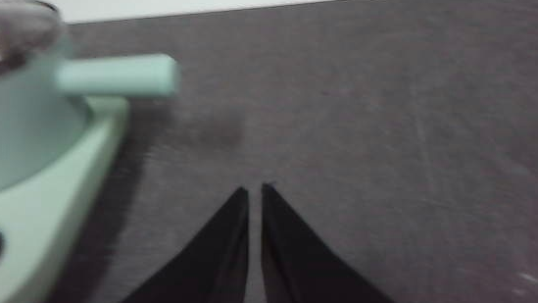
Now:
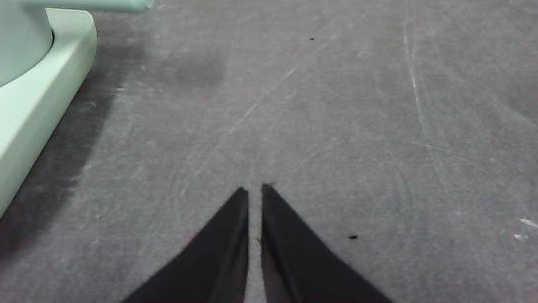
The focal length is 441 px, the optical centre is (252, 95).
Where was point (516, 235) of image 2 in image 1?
[516, 290]
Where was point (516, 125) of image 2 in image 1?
[519, 177]
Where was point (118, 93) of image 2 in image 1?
[147, 158]
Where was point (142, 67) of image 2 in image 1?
[168, 130]
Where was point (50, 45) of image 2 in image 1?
[87, 122]
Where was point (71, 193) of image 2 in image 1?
[110, 262]
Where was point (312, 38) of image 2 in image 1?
[324, 93]
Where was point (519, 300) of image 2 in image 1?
out of view
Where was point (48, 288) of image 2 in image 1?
out of view
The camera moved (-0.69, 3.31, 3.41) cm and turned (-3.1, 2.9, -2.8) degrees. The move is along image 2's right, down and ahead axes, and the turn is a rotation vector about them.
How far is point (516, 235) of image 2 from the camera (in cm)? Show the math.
Match in image 1: (516, 290)
Lens distortion: small
With the camera's turn undone = (516, 290) rotated by (3.1, -2.9, 2.8) degrees = (472, 269)
Parallax in x = 472 - 516 = -44 px
Pixels from centre = 472 - 252 = 220 px
Depth = (focal length · move right - pixels from centre · move ahead) / parallax = (441 · (-0.69) - 220 · 3.41) / (-44) = (-304.29 - 750.2) / (-44) = -1054.49 / (-44) = 24.0 cm
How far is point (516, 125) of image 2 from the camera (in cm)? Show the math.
Match in image 1: (519, 177)
Lens distortion: small
With the camera's turn undone = (519, 177) rotated by (3.1, -2.9, 2.8) degrees = (484, 162)
Parallax in y = 162 - 125 = 37 px
Pixels from centre = 162 - 95 = 67 px
Depth = (focal length · move down - pixels from centre · move ahead) / parallax = (441 · 3.31 - 67 · 3.41) / 37 = (1459.71 - 228.47) / 37 = 1231.24 / 37 = 33.3 cm
